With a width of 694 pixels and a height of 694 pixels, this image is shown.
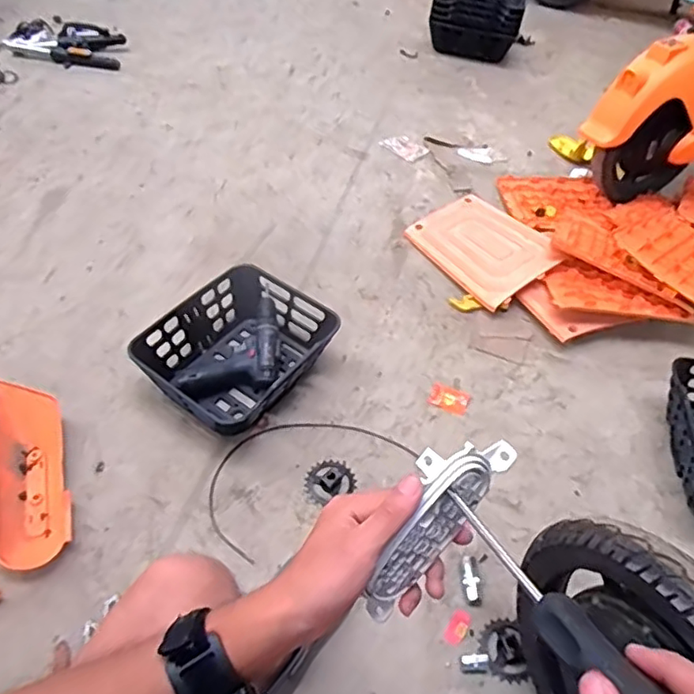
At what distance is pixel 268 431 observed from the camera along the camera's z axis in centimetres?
108.9

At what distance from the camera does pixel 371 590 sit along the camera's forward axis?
0.402 meters

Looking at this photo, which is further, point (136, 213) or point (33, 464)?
point (136, 213)

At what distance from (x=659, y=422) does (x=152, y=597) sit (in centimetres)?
107.3

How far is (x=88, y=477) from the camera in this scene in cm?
99.2

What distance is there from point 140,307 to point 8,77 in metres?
1.122

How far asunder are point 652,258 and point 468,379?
514 mm

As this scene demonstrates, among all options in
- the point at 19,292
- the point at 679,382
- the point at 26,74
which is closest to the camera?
the point at 679,382

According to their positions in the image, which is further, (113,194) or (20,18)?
(20,18)

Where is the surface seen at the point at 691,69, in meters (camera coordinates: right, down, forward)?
(0.779, -0.629, 1.343)

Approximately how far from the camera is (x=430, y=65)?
214.0cm

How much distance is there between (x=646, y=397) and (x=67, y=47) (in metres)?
1.974

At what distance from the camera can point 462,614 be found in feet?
2.924

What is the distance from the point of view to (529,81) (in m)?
2.123

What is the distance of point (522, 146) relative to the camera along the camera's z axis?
5.961 feet

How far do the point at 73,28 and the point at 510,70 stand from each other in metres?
1.524

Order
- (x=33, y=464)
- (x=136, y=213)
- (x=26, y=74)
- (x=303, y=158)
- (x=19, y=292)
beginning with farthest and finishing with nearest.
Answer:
(x=26, y=74), (x=303, y=158), (x=136, y=213), (x=19, y=292), (x=33, y=464)

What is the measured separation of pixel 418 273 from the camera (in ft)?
4.616

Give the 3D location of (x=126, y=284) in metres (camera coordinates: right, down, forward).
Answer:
(-0.487, -0.138, 1.307)

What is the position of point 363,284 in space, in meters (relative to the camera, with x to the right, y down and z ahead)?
(0.039, -0.145, 1.369)

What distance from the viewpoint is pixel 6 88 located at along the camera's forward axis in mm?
1811

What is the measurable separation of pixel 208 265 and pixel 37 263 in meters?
0.368

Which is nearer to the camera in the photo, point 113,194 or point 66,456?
point 66,456
